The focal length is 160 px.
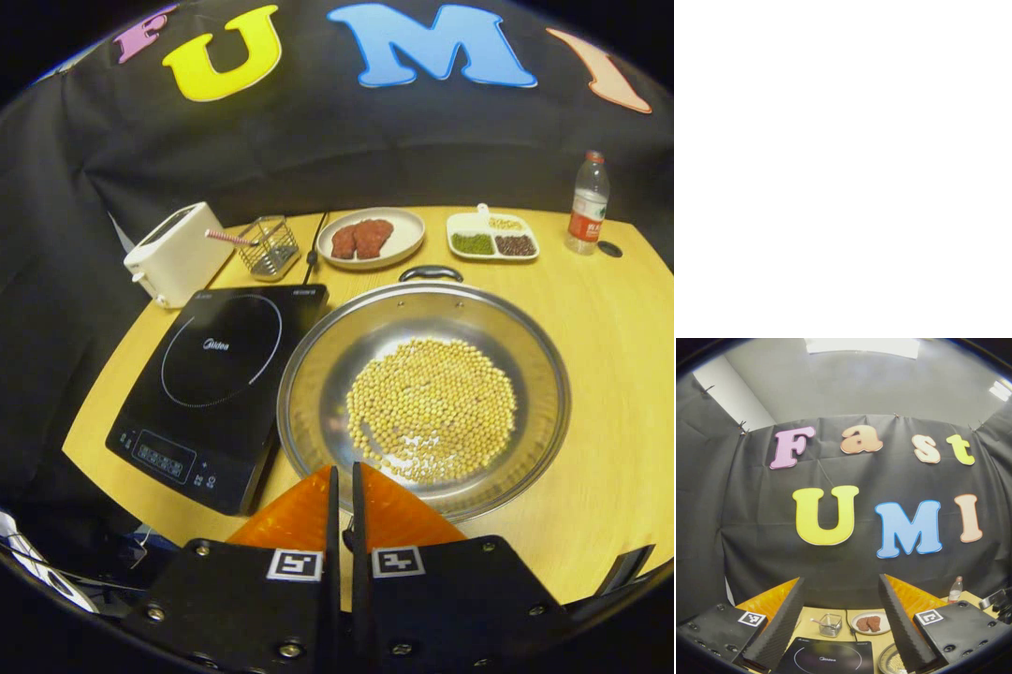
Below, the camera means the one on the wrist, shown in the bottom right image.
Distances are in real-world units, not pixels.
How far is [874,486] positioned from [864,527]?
0.27 metres

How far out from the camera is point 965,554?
691mm

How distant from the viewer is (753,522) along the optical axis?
2.705ft

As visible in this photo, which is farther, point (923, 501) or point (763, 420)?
point (763, 420)

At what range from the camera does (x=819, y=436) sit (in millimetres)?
964

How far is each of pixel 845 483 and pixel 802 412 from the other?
2.40 metres

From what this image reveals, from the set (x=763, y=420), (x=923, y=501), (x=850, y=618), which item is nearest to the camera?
(x=850, y=618)

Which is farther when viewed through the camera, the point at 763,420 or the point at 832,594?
the point at 763,420

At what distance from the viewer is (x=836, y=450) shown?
923 mm

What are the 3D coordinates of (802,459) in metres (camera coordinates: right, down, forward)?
(-0.261, -0.339, 0.924)

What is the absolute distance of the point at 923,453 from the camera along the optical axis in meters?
0.88

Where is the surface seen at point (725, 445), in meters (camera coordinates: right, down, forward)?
(-0.892, -0.529, 0.831)

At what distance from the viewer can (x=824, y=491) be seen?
0.86 metres

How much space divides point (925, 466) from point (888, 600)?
3.214 ft

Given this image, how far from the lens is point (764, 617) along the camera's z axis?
5.9cm

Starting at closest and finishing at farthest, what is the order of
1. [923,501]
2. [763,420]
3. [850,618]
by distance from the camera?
1. [850,618]
2. [923,501]
3. [763,420]

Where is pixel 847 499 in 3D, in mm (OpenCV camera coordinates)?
(18, -39, 831)

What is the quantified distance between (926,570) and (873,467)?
746 millimetres

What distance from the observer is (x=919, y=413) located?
6.507 feet

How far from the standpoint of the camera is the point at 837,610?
699 mm

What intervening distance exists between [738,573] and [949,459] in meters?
1.70

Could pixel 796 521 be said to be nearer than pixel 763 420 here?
Yes

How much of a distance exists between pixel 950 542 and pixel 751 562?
1211mm
